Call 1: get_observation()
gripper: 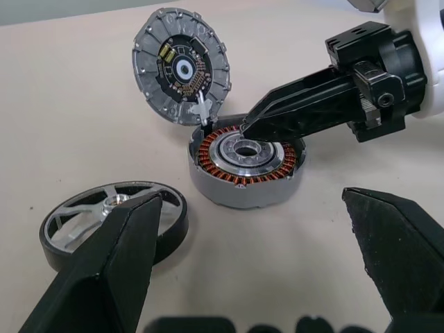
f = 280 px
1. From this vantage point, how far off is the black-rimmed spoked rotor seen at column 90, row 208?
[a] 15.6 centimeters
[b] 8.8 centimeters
a
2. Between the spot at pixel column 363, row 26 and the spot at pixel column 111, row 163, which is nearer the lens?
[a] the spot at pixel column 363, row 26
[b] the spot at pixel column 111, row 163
a
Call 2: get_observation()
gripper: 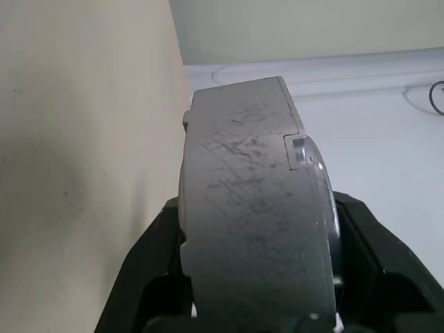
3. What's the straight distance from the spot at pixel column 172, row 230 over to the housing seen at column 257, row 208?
2.4 centimeters
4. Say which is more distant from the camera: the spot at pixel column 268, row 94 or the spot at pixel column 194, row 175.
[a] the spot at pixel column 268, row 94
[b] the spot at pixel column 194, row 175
a
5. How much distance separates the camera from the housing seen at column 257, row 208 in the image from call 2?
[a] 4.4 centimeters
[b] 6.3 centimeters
b
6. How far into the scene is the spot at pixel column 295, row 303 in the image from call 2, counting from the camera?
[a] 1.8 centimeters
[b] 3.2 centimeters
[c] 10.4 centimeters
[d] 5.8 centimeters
d
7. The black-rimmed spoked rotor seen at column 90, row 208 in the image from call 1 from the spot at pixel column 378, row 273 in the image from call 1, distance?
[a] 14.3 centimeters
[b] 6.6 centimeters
a
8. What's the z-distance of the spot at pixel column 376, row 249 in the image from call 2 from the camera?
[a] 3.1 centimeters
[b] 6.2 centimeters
b
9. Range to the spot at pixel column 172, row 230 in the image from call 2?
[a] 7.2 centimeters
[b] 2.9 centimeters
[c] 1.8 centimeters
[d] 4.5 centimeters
a
